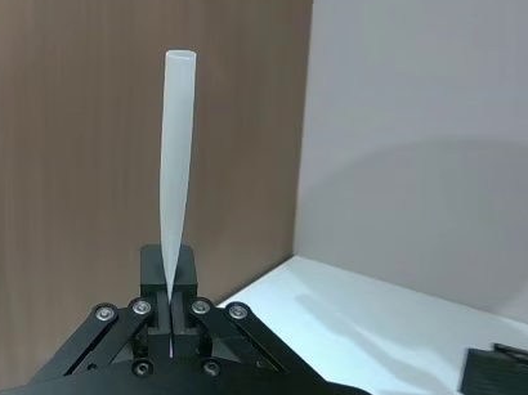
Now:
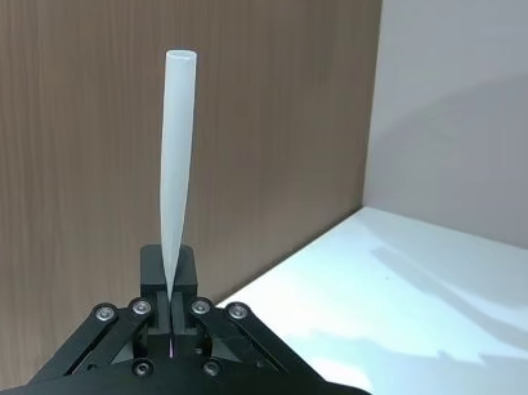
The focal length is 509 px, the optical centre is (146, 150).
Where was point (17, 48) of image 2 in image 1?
out of view
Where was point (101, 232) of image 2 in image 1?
[42, 278]
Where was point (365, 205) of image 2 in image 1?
[295, 254]
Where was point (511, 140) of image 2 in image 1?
[416, 198]
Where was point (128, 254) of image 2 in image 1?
[67, 298]
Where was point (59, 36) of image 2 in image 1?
[10, 108]
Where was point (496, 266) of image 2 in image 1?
[404, 312]
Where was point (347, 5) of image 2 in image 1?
[274, 76]
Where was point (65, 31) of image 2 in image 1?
[15, 103]
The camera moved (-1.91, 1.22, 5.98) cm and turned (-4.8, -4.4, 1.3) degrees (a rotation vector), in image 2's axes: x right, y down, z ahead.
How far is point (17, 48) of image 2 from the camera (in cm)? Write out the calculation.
In image 1: out of view, so can't triangulate
Depth by eye ≈ 32.6 cm
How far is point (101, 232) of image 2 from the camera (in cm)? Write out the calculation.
In image 1: (42, 278)
Lens distortion: small
With the camera's turn undone = (42, 278) rotated by (4.8, 4.4, -1.3) degrees = (86, 234)
Shift in x = 86 - 101 = -15 px
Pixels from centre = 86 - 146 = -60 px
Depth = (focal length · move right - pixels from centre · move ahead) / shift = (509 · (-1.91) - (-60) · 5.98) / (-15) = (-972.19 - (-358.8)) / (-15) = -613.39 / (-15) = 40.9 cm
